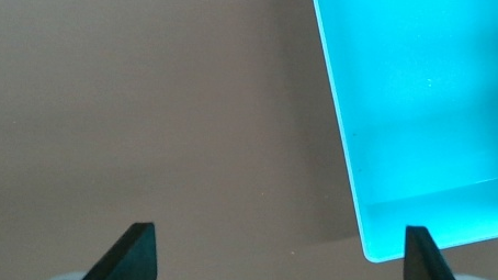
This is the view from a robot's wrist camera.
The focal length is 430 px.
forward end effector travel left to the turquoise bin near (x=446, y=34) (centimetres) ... 35
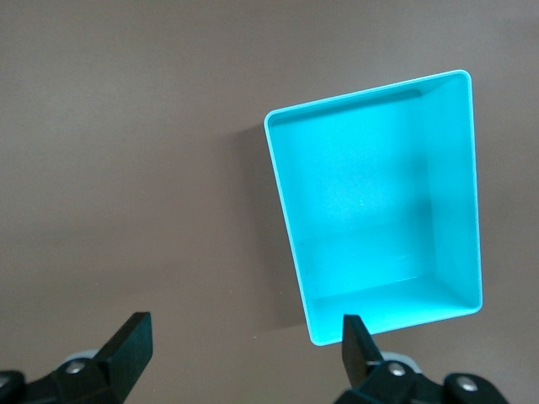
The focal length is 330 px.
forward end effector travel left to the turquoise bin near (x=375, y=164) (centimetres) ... 33
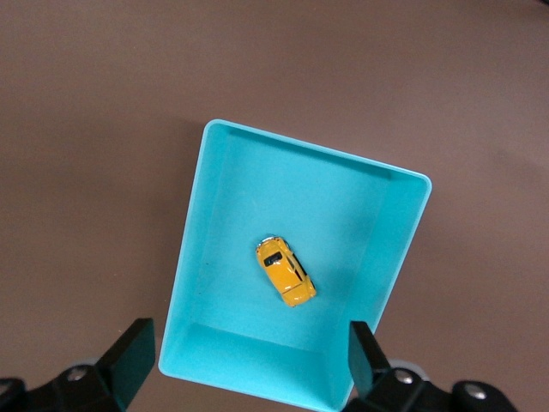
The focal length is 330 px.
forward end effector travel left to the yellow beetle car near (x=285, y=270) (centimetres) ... 27
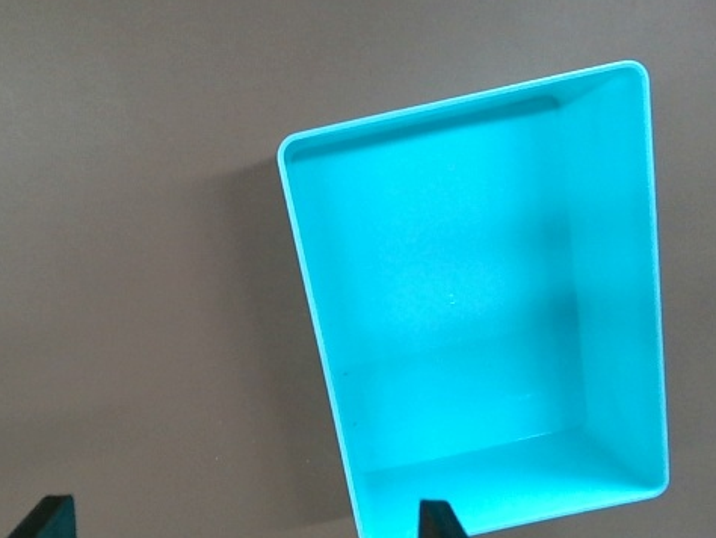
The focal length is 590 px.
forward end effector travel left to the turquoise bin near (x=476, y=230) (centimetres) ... 33
